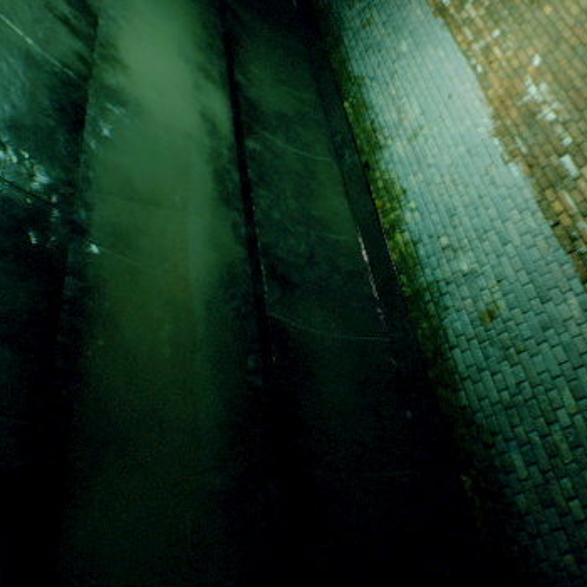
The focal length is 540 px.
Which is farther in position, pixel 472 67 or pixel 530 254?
pixel 472 67

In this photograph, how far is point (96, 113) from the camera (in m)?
4.13

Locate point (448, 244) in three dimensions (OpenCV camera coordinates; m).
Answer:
(1.58, -0.51, 5.24)

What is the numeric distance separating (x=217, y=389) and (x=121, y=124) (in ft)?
7.16

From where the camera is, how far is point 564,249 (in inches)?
173

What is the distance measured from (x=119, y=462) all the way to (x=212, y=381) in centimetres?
90

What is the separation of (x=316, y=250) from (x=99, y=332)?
2.65 metres

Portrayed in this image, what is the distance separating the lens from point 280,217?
5.36 meters

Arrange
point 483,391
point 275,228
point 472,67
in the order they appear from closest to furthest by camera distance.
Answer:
point 483,391, point 275,228, point 472,67

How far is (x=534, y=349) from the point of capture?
4306mm

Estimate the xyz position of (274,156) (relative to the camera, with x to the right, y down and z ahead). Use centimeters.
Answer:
(-18, -151, 591)

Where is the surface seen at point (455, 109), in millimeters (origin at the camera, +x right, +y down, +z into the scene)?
(1847, -2093, 5792)

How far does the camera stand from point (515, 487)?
406cm

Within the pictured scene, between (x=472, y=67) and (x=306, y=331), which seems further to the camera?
(x=472, y=67)

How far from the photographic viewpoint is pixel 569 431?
392 cm

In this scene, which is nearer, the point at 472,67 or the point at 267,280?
the point at 267,280

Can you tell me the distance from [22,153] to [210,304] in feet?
5.05

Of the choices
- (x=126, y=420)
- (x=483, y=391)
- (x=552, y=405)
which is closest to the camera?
(x=126, y=420)

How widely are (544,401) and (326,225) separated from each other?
9.26ft

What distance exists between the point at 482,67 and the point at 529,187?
179 cm

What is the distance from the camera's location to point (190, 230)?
4.35 m

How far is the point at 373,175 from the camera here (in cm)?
630

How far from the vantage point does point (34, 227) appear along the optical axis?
305 centimetres
